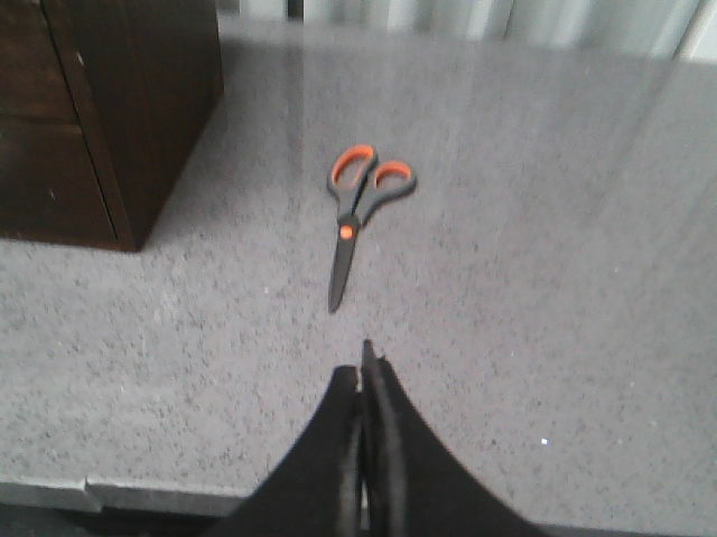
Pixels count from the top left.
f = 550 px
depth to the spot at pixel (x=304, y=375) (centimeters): 35.8
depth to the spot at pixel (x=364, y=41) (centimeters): 69.9
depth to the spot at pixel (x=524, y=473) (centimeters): 32.5
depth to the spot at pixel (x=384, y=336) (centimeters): 38.5
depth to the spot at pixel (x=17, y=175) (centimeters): 36.3
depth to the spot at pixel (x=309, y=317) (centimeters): 39.1
